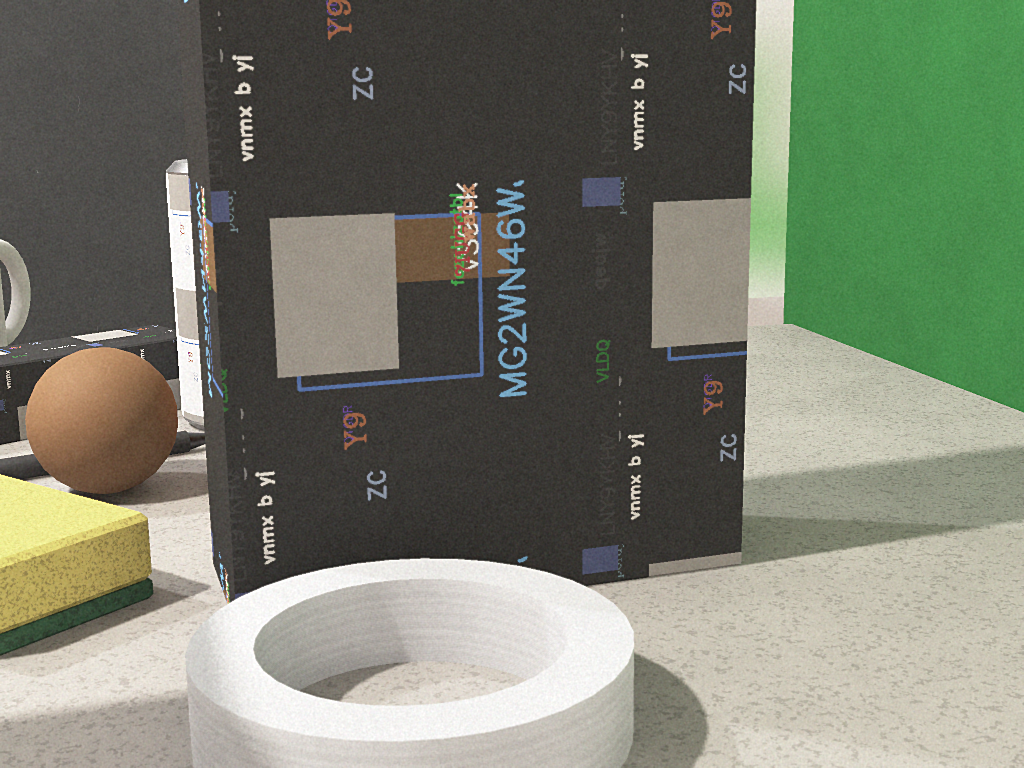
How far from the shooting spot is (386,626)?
1.190 ft

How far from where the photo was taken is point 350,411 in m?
0.38

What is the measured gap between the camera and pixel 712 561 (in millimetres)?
432

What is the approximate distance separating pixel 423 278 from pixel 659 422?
89mm

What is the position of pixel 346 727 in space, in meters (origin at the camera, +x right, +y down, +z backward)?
(-0.034, 0.071, -0.278)

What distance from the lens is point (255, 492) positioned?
1.243ft

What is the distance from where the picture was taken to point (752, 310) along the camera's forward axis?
528.3cm

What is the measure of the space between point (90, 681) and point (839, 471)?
0.31m

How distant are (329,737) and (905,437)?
1.260 feet

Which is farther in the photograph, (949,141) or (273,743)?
(949,141)

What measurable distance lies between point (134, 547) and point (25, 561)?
38 mm

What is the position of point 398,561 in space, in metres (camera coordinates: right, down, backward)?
(-0.032, 0.050, -0.375)

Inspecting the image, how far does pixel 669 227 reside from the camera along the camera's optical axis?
40.3cm

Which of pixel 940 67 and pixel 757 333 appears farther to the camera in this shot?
pixel 757 333

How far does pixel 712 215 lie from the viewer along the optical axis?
407 mm

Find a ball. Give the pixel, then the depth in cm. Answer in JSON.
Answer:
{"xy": [101, 420], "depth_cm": 49.3}

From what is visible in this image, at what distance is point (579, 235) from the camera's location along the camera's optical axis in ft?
1.29
